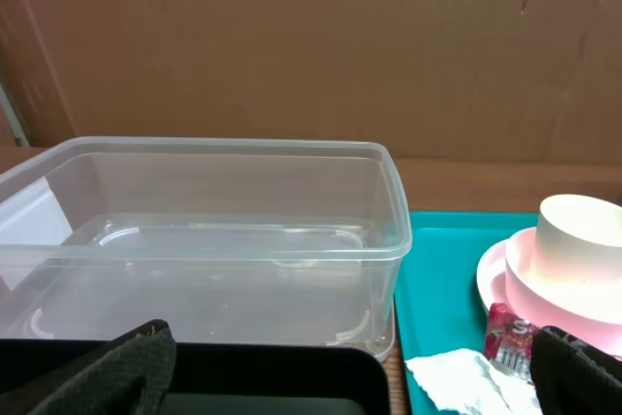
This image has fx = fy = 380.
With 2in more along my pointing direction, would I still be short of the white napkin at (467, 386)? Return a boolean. True
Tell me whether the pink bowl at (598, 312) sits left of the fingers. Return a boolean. False
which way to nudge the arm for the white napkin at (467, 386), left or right right
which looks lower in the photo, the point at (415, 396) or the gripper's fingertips In the photo, the point at (415, 396) appears lower than the gripper's fingertips.
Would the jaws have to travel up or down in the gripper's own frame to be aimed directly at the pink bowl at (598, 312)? It's down in the gripper's frame.
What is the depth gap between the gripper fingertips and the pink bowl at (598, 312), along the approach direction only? Still 14.3cm.
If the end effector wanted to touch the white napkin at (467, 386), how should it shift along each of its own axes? You'd move 7.6cm right, 14.5cm down and 10.1cm forward.
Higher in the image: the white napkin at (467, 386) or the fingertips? In the image, the fingertips appear higher than the white napkin at (467, 386).
